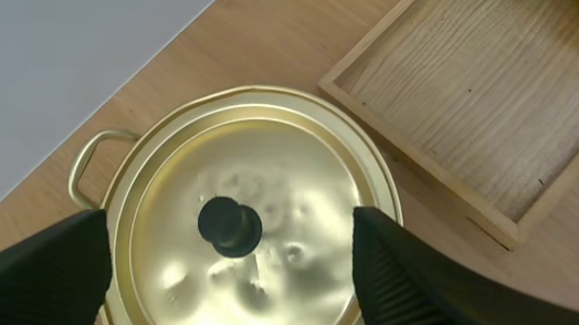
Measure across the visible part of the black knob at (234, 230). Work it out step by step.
Real span ≈ 3.5 cm
Opposite edges: (199, 213), (259, 243)
Span in the image = √((259 − 199)² + (243 − 213)²) = 67 px
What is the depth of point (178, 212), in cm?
23.9
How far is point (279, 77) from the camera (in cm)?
34.4
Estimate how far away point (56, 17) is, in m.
0.299
